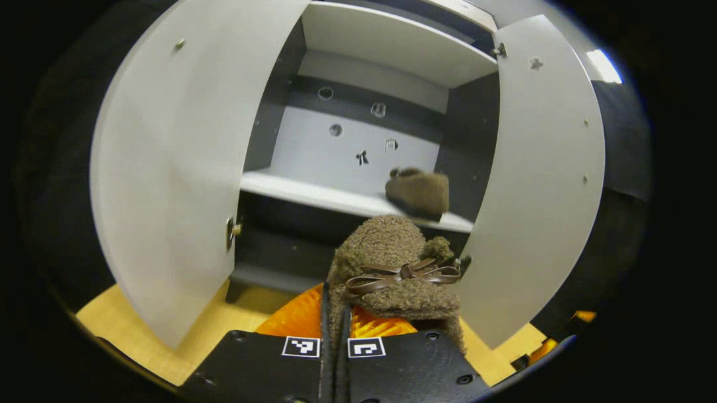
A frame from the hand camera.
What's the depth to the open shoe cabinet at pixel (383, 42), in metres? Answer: 0.377 metres
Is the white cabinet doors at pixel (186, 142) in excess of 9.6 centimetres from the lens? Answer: yes
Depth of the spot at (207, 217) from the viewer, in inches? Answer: 8.3 inches
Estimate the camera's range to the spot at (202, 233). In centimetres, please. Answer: 20.4 centimetres
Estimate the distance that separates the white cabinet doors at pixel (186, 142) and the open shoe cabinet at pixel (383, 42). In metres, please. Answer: 0.508 metres
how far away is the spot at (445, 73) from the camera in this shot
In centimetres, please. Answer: 45.9 centimetres
